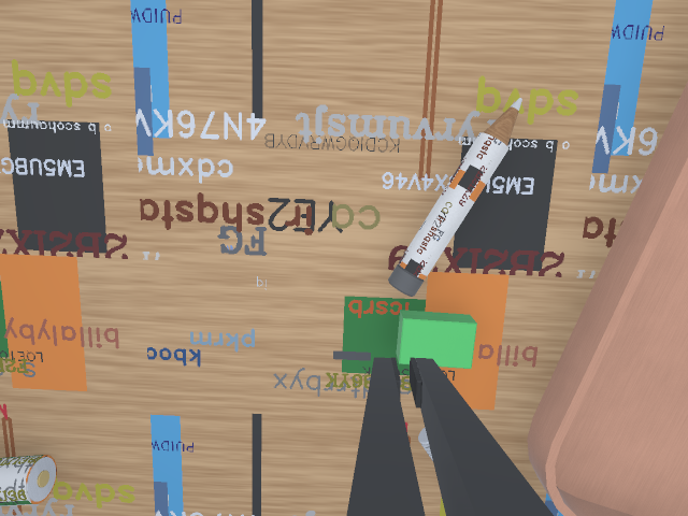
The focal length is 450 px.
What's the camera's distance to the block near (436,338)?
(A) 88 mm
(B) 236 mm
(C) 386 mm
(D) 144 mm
B
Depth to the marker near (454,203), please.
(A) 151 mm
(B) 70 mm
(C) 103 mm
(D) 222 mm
D
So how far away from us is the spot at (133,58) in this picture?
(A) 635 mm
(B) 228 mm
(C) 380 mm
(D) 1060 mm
B
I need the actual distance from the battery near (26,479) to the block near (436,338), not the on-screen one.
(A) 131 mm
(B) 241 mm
B
